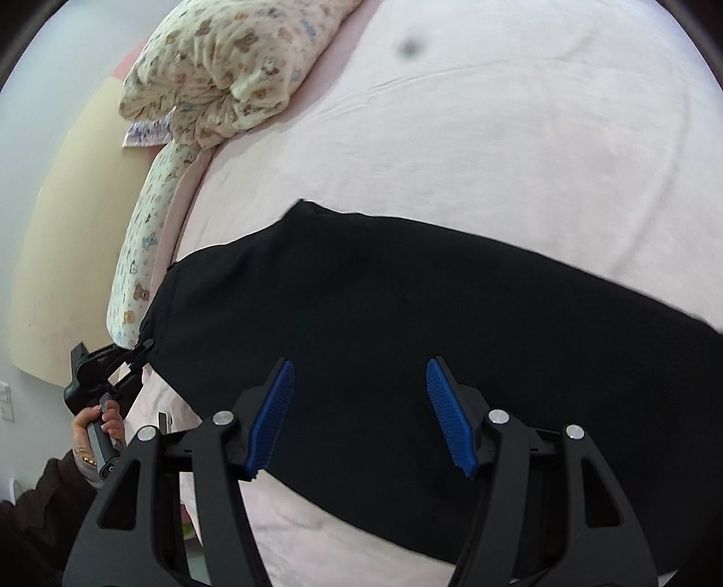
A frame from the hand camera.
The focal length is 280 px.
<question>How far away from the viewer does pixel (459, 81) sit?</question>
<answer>Around 22.5cm.</answer>
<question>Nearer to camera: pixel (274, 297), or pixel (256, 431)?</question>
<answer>That's pixel (256, 431).</answer>
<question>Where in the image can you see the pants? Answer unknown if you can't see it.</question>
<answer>(406, 325)</answer>
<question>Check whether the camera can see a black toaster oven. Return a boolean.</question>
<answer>False</answer>
